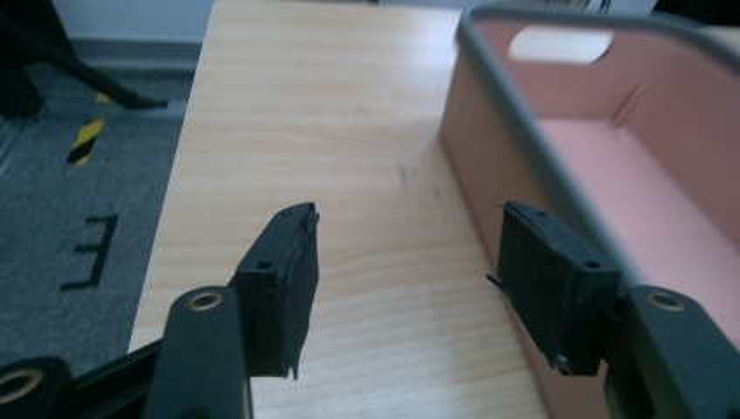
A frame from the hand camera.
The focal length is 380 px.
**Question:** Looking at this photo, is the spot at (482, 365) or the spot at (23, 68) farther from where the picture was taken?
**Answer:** spot at (23, 68)

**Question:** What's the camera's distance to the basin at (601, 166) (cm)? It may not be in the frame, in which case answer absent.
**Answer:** 29.3

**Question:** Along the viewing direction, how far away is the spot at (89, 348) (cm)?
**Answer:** 70.6

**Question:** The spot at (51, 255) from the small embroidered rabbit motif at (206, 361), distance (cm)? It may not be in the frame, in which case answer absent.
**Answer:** absent

